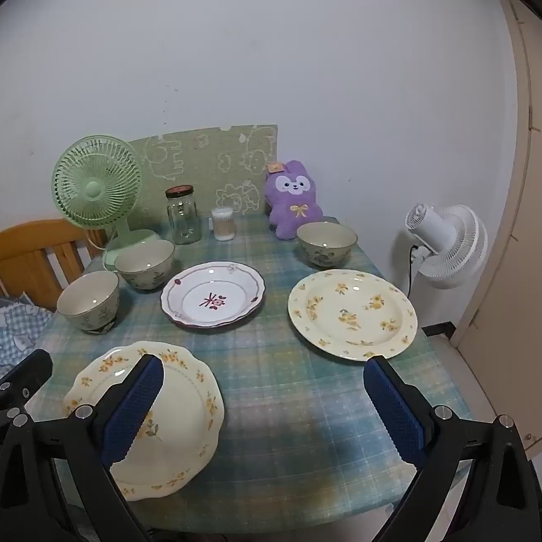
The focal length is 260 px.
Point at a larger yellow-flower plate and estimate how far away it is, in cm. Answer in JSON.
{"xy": [353, 315], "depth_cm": 39.9}
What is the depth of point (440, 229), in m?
0.605
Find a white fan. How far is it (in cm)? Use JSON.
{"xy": [453, 236], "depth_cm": 60.8}
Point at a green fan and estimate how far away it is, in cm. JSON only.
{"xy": [96, 179], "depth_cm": 40.4}
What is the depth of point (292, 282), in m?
0.488
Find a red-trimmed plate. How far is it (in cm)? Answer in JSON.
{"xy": [212, 294], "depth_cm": 45.2}
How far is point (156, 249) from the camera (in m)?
0.499
